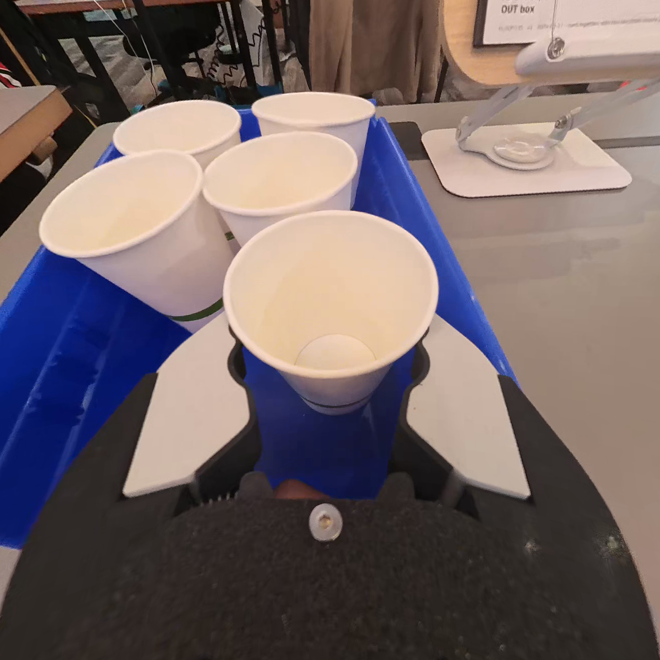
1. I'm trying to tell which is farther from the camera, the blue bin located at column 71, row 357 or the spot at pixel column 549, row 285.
It's the spot at pixel column 549, row 285.
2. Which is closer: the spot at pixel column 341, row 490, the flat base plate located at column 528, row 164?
I'd say the spot at pixel column 341, row 490.
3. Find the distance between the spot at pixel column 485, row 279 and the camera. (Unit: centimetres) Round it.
I'd estimate 26 cm.
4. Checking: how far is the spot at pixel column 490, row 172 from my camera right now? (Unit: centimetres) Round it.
I'd estimate 35 cm.
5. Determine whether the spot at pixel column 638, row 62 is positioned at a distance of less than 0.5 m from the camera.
Yes
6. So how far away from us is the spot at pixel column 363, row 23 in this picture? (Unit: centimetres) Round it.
Around 121 cm.
